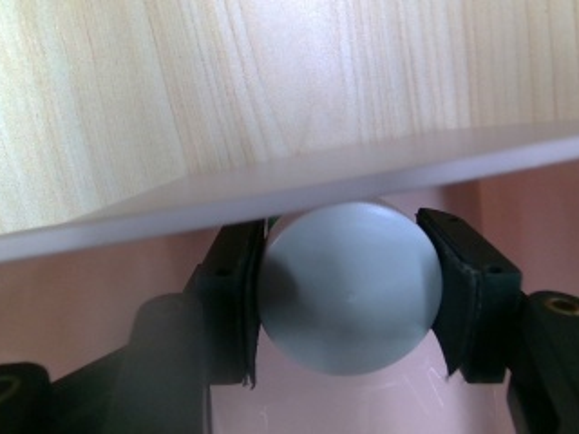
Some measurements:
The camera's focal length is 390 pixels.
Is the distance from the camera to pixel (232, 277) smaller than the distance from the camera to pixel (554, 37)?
yes

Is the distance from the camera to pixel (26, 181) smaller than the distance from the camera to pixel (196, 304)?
no

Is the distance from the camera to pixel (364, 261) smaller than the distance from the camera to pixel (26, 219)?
yes

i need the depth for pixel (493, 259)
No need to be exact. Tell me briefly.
The z-distance from the camera to pixel (493, 259) is 7 centimeters.

